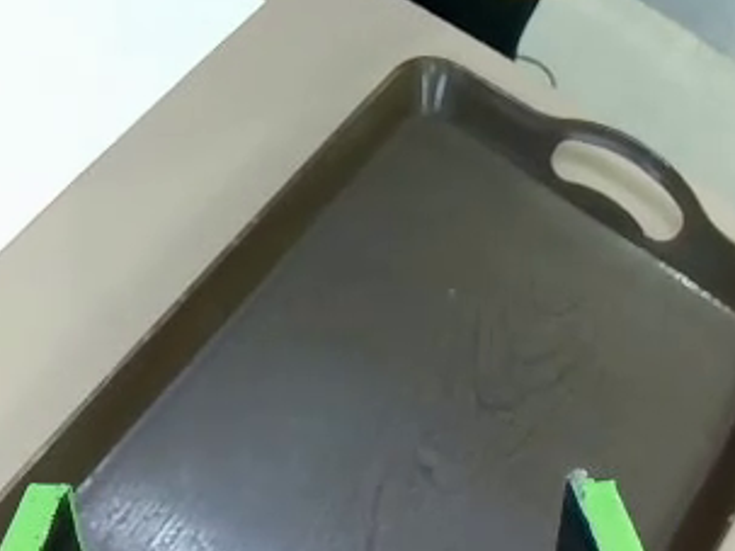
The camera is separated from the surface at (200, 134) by 51.2 cm.
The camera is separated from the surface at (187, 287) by 44.0 cm.
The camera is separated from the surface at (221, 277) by 45.0 cm.
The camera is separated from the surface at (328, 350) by 45.7 cm.
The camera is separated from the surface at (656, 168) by 48.8 cm.
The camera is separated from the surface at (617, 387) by 46.1 cm.
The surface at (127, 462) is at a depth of 42.2 cm.
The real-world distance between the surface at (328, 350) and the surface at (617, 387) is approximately 15.7 cm.
